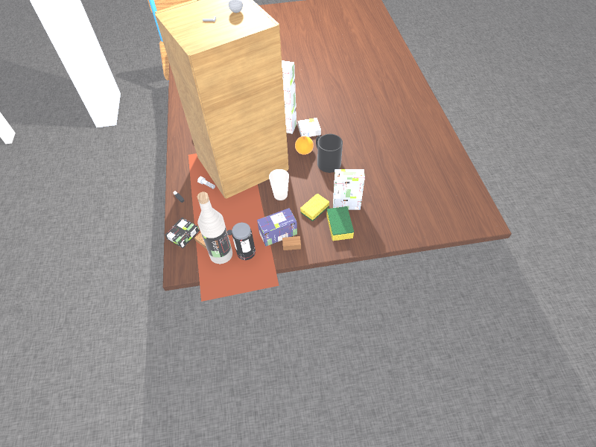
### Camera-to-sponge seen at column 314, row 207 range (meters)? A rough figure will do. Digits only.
1.5

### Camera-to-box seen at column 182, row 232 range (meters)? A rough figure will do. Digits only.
1.5

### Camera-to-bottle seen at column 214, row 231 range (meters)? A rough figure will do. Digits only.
1.3

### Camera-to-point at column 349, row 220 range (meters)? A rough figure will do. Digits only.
1.5

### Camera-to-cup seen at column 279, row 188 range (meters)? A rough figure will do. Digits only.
1.5

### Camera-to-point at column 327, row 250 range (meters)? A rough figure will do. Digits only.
1.4

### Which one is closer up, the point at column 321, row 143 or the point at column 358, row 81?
point at column 321, row 143

